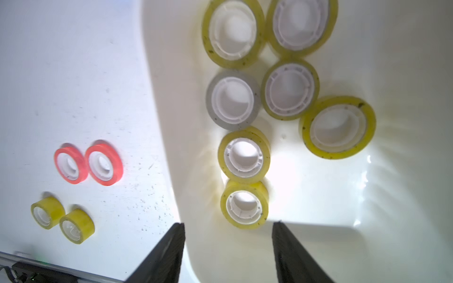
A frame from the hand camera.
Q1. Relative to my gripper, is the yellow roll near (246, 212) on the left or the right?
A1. right

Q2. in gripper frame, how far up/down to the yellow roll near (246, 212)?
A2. 0.052 m down

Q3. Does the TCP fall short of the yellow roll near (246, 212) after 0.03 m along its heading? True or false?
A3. true

